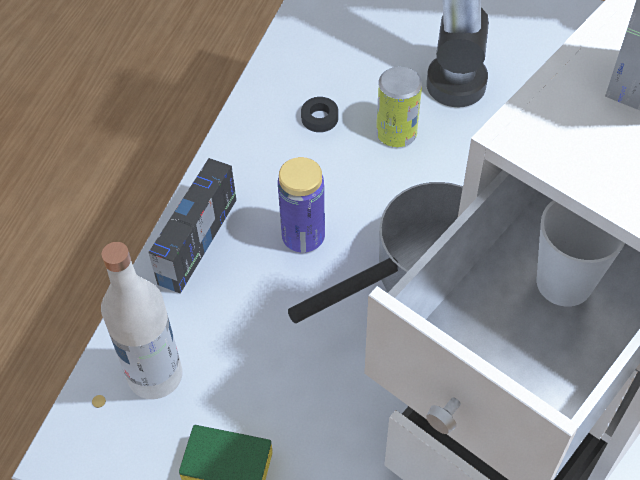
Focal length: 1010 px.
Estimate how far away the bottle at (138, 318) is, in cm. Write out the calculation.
Actual size ≈ 7.3 cm
Edge pixels: (107, 328), (166, 311)
Size in pixels = √((166 - 107)² + (328 - 311)²) = 61 px
Depth = focal length × actual size / size in pixels = 1010 × 7.3 / 61 = 120.9 cm
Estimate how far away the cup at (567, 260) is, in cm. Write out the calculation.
Actual size ≈ 6.8 cm
Edge pixels: (539, 243), (599, 279)
Size in pixels = √((599 - 539)² + (279 - 243)²) = 70 px
Depth = focal length × actual size / size in pixels = 1010 × 6.8 / 70 = 98.1 cm
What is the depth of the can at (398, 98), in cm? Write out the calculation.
Actual size ≈ 13.0 cm
Edge pixels: (396, 147), (400, 67)
Size in pixels = √((400 - 396)² + (147 - 67)²) = 80 px
Depth = focal length × actual size / size in pixels = 1010 × 13.0 / 80 = 164.1 cm
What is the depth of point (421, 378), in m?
0.900
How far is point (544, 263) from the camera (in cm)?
97.9
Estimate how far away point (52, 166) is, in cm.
248.9
